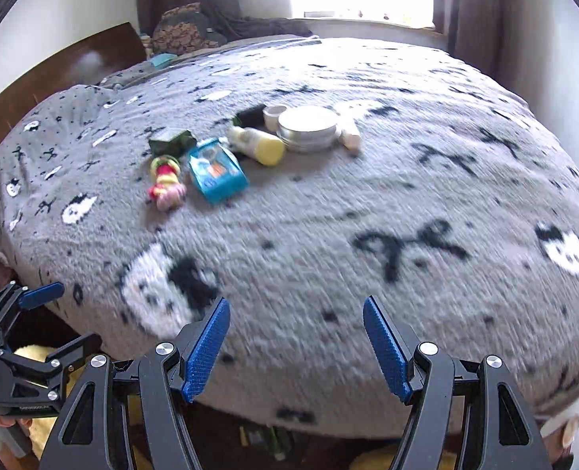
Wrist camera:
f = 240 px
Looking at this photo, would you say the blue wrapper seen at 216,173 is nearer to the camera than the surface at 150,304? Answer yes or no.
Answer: No.
